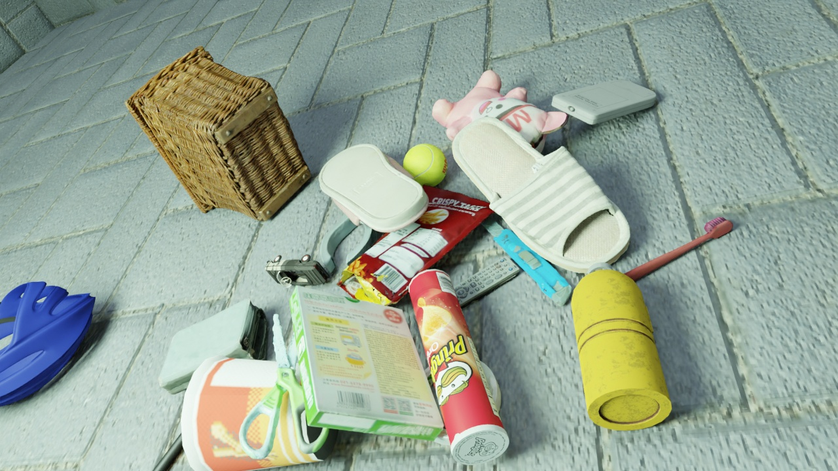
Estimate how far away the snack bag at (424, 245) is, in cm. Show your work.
Edges: (354, 298), (464, 194)
Real size ≈ 19.6 cm
Size in the image = √((464 − 354)² + (298 − 194)²) = 151 px
Focal length ≈ 600 px
Depth = focal length × real size ÷ size in the image = 600 × 19.6 ÷ 151 = 77.9 cm
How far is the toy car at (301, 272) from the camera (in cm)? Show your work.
Edges: (266, 271), (327, 270)
Real size ≈ 8.4 cm
Size in the image = √((327 − 266)² + (271 − 270)²) = 61 px
Depth = focal length × real size ÷ size in the image = 600 × 8.4 ÷ 61 = 82.6 cm
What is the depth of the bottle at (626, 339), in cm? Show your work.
Edges: (595, 269), (635, 430)
Real size ≈ 15.8 cm
Size in the image = √((635 − 595)² + (430 − 269)²) = 166 px
Depth = focal length × real size ÷ size in the image = 600 × 15.8 ÷ 166 = 57.1 cm
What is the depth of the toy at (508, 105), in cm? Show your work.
Edges: (432, 109), (567, 117)
Real size ≈ 19.8 cm
Size in the image = √((567 − 432)² + (117 − 109)²) = 135 px
Depth = focal length × real size ÷ size in the image = 600 × 19.8 ÷ 135 = 88.0 cm
